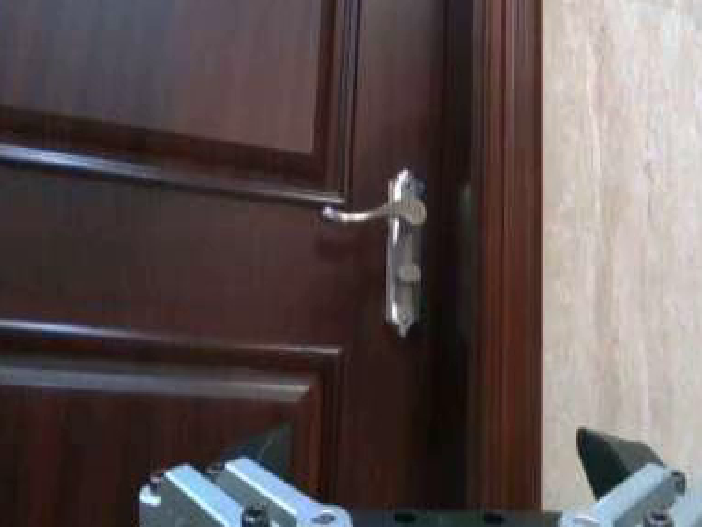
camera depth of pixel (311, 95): 72 cm
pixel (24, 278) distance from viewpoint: 64 cm
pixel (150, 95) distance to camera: 69 cm
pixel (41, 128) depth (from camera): 66 cm
